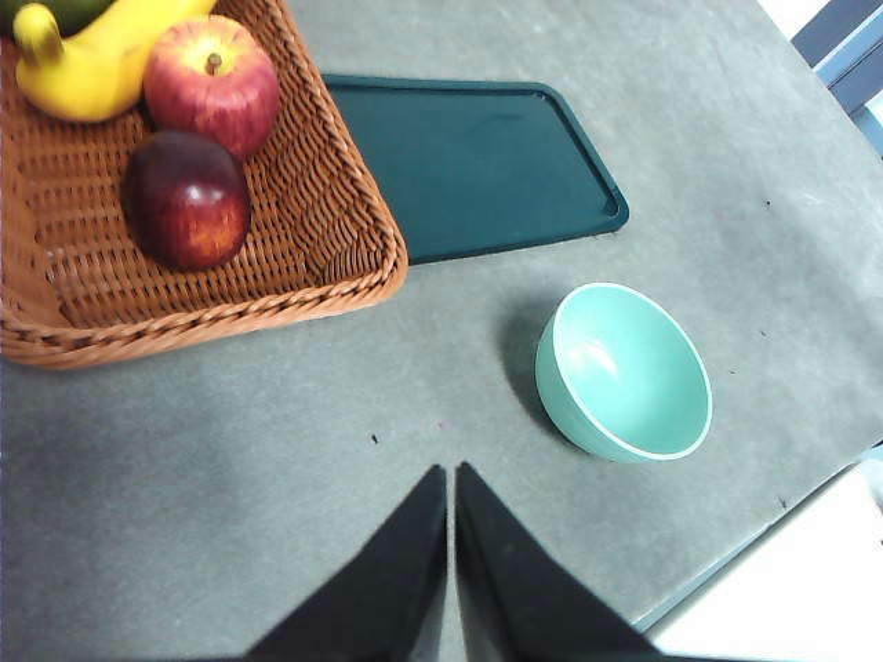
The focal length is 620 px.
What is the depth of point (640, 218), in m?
0.57
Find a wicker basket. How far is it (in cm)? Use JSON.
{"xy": [326, 262], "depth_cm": 36.5}
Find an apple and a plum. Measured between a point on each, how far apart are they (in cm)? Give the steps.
Apple: at (213, 83), depth ≈ 32.4 cm
Plum: at (188, 199), depth ≈ 29.2 cm
Difference across the image ≈ 6.7 cm
Depth difference = 32.4 − 29.2 = 3.2 cm
Distance = √(difference across the image² + depth difference²) = √(6.7² + 3.2²) = 7.4 cm
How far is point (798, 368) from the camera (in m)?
0.56
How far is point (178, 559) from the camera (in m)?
0.28
